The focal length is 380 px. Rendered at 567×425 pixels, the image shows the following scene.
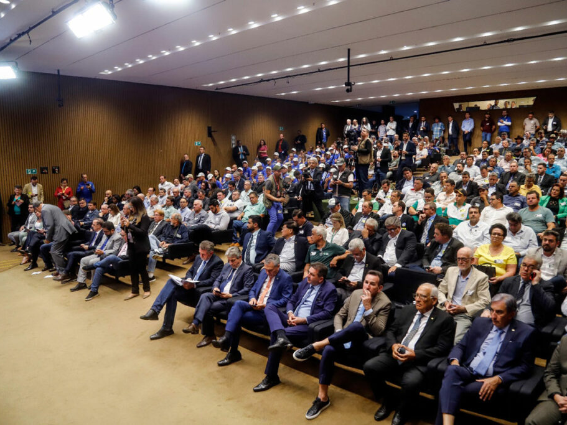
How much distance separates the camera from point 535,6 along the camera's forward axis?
215 inches

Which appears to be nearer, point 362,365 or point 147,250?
point 362,365

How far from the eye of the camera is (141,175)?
11962 mm

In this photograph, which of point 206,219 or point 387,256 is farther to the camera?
point 206,219

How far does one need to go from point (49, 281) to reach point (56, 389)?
361cm

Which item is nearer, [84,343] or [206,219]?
[84,343]

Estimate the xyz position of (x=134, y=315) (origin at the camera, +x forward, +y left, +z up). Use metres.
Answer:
(4.95, 1.91, -1.32)

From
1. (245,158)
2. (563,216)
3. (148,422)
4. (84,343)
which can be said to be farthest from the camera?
(245,158)

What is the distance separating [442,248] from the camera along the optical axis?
426 cm

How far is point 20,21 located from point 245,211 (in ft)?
15.4

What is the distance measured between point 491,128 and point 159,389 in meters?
14.5

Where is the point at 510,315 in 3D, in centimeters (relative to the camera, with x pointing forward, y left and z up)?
(256, -156, -71)

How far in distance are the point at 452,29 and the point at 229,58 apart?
4697mm

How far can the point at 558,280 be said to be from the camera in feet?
10.7

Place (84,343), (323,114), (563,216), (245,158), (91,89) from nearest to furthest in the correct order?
(84,343) < (563,216) < (91,89) < (245,158) < (323,114)

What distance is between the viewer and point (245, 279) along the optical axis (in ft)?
13.8

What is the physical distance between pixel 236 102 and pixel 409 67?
6908 millimetres

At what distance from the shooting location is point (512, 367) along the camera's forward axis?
248cm

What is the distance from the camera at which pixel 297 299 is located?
12.4 ft

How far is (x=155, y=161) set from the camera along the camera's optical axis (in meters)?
12.3

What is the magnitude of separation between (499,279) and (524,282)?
0.43 meters

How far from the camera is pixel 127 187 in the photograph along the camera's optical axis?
1166cm

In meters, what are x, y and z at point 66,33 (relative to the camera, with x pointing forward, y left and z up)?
(6.60, 3.68, 3.05)
